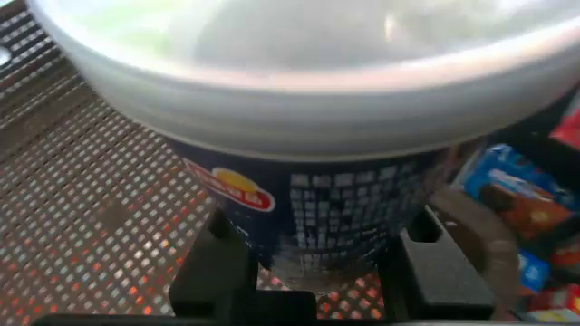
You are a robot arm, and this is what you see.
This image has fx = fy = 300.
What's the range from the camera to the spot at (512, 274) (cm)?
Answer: Its depth is about 17.0 centimetres.
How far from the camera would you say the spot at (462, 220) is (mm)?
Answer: About 188 millimetres.
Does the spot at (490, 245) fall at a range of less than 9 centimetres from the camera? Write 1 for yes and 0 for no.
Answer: 0
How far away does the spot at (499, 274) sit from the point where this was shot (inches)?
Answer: The spot at (499, 274) sits about 6.8 inches away.
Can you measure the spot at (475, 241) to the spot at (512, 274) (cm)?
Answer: Around 2.5 centimetres, point to point.
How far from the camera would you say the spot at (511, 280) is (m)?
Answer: It's roughly 0.170 metres from the lens.
